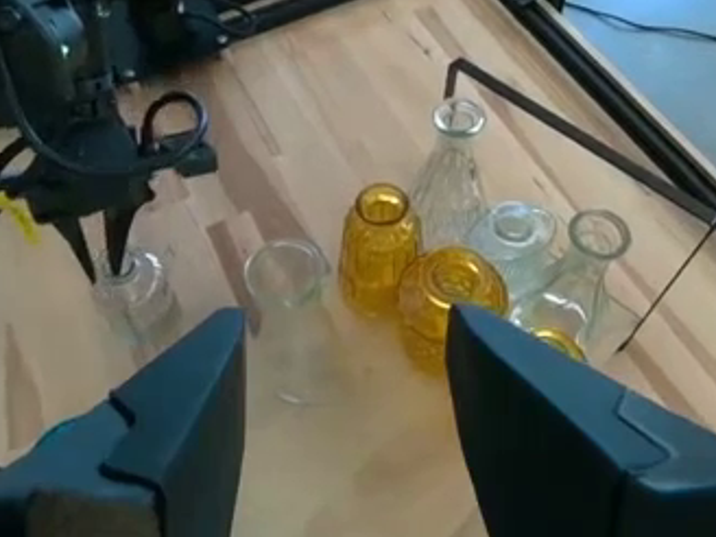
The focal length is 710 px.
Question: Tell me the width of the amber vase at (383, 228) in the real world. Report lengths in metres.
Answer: Approximately 0.05 metres.

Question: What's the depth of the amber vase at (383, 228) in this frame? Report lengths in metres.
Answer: Approximately 0.48 metres.

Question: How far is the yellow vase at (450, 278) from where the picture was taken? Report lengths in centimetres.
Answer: Approximately 46 centimetres.

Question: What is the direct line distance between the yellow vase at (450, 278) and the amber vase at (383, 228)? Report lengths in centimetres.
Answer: Approximately 5 centimetres.

